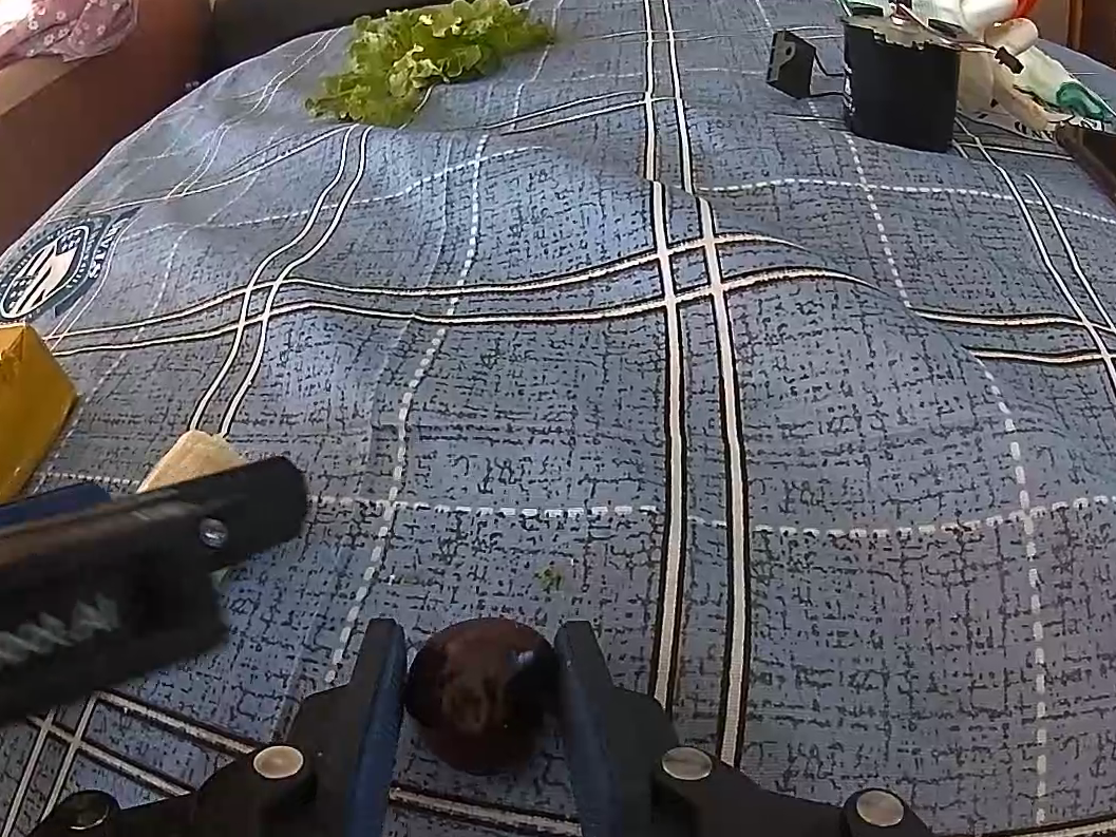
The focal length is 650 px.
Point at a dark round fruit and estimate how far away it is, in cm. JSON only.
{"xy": [476, 709], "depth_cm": 10.8}
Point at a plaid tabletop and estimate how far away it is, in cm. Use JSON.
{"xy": [854, 481], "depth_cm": 13.2}
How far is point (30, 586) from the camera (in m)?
0.065
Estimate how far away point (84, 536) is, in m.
0.073
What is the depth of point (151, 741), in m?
0.136
